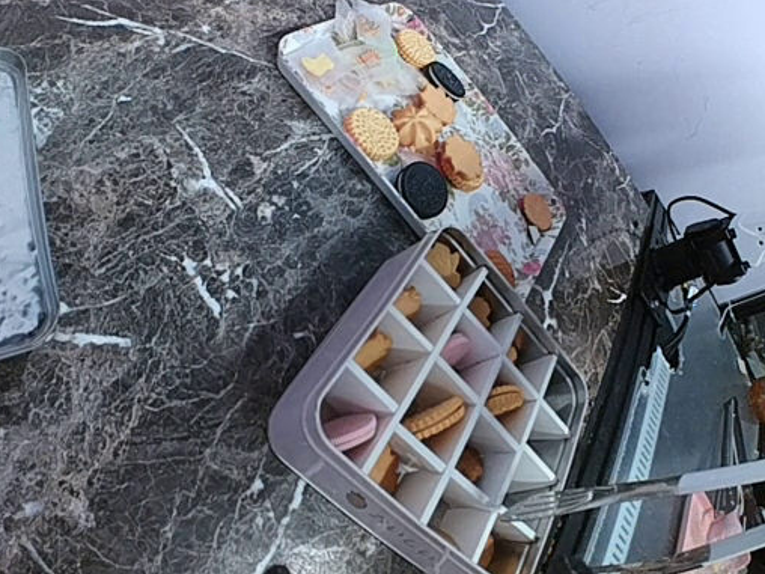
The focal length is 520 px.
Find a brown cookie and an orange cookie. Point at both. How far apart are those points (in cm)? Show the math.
Brown cookie: pixel (425, 424), depth: about 29.1 cm
Orange cookie: pixel (460, 158), depth: about 44.3 cm
Offset in the image plane: about 20.2 cm
Depth offset = 44.3 - 29.1 = 15.2 cm
Straight-line distance = sqrt(offset in the image plane^2 + depth offset^2) = sqrt(20.2^2 + 15.2^2) = 25.3 cm
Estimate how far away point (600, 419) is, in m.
0.493
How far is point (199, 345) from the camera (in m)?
0.264
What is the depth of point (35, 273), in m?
0.210
